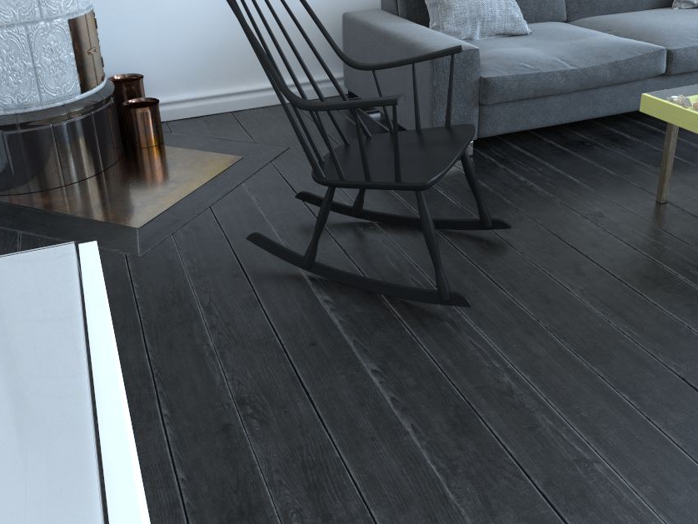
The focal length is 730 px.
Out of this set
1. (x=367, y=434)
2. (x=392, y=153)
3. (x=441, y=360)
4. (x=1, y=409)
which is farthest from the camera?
(x=1, y=409)

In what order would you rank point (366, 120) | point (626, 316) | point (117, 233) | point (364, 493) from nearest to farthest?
1. point (364, 493)
2. point (626, 316)
3. point (117, 233)
4. point (366, 120)

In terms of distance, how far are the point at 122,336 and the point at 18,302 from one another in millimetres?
8244

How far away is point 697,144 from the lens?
3.20m

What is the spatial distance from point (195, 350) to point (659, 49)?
249 cm

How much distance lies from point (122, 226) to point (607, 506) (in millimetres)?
1872

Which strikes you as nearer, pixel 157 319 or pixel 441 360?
pixel 441 360

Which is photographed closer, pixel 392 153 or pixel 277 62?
pixel 392 153

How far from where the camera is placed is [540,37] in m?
3.44

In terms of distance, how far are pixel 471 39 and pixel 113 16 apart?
5.67 feet

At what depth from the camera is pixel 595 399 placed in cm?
180

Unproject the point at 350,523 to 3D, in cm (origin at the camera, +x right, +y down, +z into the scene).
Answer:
(0, 51, 151)

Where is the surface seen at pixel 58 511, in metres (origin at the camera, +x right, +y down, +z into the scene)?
(-3.39, 2.90, 8.85)

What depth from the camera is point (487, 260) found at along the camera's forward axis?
2389mm

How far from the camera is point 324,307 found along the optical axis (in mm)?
2179

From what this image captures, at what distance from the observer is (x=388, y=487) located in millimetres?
1588

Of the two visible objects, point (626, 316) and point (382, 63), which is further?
point (382, 63)

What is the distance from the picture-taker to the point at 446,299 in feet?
6.91

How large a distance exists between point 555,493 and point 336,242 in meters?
1.19

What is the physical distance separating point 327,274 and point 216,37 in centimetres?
189

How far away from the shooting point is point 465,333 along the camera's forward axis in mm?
2045

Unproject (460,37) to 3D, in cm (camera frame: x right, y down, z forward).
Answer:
(52, -105, 336)

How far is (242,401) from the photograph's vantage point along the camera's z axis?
6.00 ft
